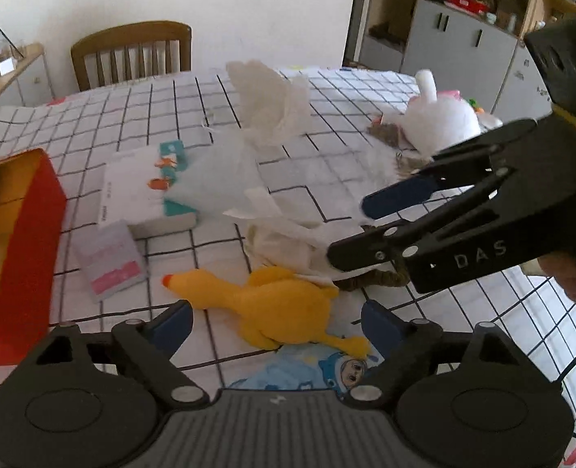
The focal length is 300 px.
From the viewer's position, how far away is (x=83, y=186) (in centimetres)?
26.4

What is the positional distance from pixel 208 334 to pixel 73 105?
45.7 cm

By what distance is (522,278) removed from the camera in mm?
244

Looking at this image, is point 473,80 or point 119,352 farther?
point 473,80

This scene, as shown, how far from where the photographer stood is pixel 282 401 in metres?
0.058

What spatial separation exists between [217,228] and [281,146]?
0.140m

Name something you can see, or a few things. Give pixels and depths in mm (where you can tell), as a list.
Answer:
- blue cartoon packet (313,371): 168 mm
- clear bag (272,107)
- open red tin (3,225)
- yellow rubber chicken (276,306): 174 mm
- chair (130,54): 846 mm
- white plush bunny (443,122): 311 mm

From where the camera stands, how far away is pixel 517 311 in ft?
0.713

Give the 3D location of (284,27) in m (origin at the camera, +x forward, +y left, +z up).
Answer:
(1.047, 0.008, 0.851)

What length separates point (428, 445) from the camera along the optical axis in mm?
42

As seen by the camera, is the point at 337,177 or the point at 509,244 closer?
the point at 509,244

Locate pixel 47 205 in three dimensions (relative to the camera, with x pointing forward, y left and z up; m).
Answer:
(0.202, 0.207, 0.024)

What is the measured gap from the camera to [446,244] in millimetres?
98

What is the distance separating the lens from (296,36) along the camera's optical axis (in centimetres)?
110.1

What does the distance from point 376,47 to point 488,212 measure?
3.101m

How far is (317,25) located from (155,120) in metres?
1.090

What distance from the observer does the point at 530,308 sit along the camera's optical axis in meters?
0.220

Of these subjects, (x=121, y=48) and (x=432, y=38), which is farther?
(x=432, y=38)
